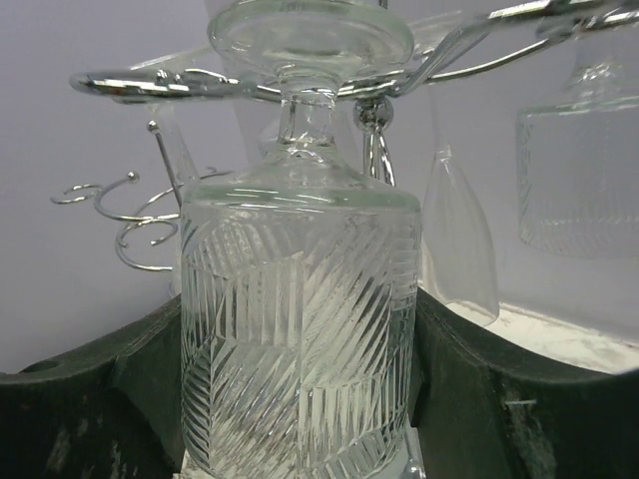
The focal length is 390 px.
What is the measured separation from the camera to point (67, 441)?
2.52 inches

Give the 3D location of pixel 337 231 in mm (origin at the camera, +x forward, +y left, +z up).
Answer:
(85, -3, 2)

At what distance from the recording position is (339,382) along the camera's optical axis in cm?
9.0

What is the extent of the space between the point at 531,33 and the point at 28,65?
2.077ft

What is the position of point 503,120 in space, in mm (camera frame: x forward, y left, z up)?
(448, -209, 141)

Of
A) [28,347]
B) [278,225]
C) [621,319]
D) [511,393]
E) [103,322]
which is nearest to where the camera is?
[511,393]

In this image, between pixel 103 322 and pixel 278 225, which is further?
pixel 103 322

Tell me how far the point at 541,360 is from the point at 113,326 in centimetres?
72.8

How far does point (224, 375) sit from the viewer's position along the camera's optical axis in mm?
89

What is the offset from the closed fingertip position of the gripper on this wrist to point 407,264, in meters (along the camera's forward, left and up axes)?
(-0.053, -0.027, 0.014)

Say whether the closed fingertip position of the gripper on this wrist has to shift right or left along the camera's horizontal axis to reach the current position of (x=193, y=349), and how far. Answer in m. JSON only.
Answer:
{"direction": "left", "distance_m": 0.026}

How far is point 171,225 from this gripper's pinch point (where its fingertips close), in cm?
63.0

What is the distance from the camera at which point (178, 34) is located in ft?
2.186

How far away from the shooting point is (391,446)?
0.335 ft

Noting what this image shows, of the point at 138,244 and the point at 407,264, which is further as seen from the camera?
the point at 138,244

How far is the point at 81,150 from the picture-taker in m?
0.593

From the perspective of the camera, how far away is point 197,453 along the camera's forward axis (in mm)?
97

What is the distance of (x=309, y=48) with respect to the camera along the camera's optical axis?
0.300 ft

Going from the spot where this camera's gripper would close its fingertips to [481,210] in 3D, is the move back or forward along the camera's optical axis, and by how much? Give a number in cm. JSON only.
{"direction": "forward", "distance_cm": 36.3}

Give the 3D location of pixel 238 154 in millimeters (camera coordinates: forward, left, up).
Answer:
(794, 171, 179)

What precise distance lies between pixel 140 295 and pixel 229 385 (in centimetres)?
68.1

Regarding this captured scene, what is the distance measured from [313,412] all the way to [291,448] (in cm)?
1.0

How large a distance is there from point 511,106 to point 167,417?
0.464 metres

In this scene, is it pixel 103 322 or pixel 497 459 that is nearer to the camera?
pixel 497 459

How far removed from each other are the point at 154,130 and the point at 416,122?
0.438m

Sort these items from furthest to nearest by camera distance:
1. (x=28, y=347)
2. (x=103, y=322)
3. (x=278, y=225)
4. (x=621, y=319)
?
(x=103, y=322), (x=28, y=347), (x=621, y=319), (x=278, y=225)

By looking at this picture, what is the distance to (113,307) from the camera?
2.182 feet
